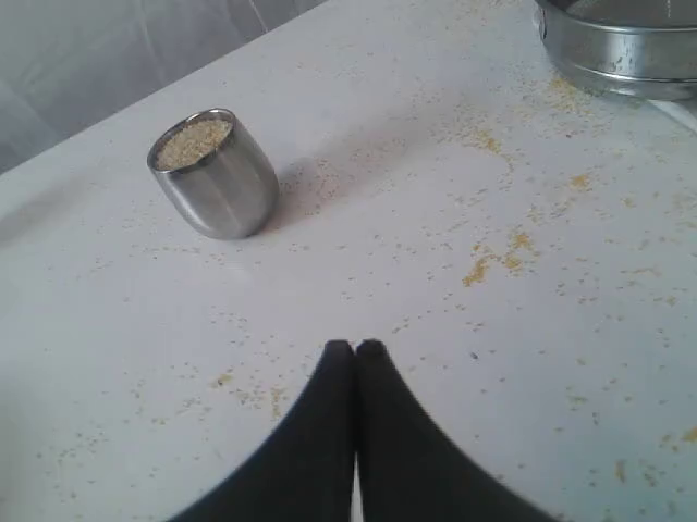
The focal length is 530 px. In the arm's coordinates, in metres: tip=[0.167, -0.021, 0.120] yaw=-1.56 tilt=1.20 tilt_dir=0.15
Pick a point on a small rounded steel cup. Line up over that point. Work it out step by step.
Small rounded steel cup: at (212, 179)
Spot straight below the gripper: below the picture
Error right in the picture: about -0.118 m
Error up in the picture: about 0.210 m
Picture right, in the arm's axes = (cos(yaw), sin(yaw)) = (cos(-1.56), sin(-1.56)) = (0.011, -1.000)
Picture up, in the arm's axes = (-sin(yaw), cos(yaw)) = (1.000, 0.011)
Move = error right * picture right + error up * picture up = -0.118 * (0.011, -1.000) + 0.210 * (1.000, 0.011) = (0.209, 0.120) m
Target = tip + move = (0.167, -0.021) + (0.209, 0.120) = (0.376, 0.099) m
Length of the move = sqrt(0.209^2 + 0.120^2) = 0.241 m
Lined up before moving (within 0.02 m)? 0.241 >= 0.02, so no
